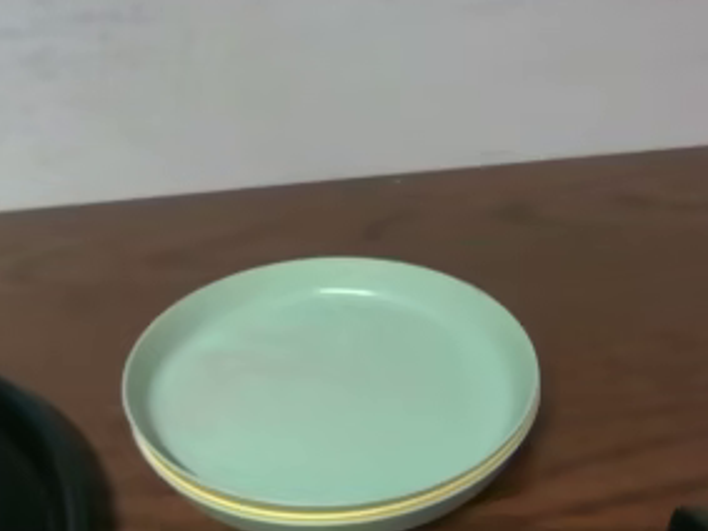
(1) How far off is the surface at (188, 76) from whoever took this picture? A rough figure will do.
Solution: About 57 centimetres.
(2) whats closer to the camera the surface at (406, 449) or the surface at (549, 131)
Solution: The surface at (406, 449).
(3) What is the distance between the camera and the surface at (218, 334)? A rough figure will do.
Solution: That's 42 centimetres.
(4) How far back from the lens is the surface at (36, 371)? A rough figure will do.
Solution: About 43 centimetres.
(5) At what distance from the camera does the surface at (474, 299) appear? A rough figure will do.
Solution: 41 centimetres.
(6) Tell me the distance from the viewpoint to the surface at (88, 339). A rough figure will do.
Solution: About 45 centimetres from the camera.
